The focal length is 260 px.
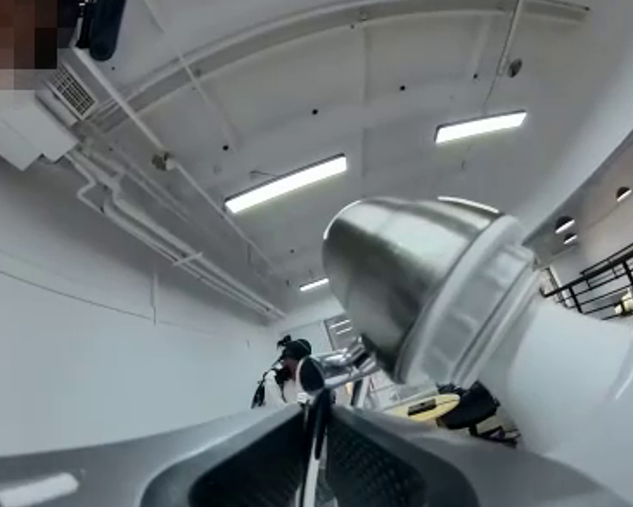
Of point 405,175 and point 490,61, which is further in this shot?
point 405,175

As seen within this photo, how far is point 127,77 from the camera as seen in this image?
1546 millimetres

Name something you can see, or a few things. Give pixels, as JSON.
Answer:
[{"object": "shade", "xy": [424, 277]}]

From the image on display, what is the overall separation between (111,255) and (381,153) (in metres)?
3.62

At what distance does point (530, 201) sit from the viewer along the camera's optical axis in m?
3.90

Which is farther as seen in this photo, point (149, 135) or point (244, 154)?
point (244, 154)

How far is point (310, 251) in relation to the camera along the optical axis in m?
5.84

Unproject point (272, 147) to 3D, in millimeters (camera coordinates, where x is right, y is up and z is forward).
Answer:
(-519, 1256, 2989)

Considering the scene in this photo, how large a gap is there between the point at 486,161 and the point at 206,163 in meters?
4.64

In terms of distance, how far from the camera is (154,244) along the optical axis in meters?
2.45

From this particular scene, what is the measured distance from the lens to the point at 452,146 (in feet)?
12.42

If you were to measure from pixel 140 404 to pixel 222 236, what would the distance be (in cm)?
284.1

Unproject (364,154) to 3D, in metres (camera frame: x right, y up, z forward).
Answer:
(0.668, 1.404, 3.580)

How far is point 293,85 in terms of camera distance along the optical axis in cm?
234.8

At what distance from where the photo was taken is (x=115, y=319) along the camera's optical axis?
2.02 m

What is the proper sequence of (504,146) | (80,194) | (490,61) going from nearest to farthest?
1. (80,194)
2. (490,61)
3. (504,146)

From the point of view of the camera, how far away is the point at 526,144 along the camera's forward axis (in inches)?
139.98

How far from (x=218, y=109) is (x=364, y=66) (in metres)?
1.49
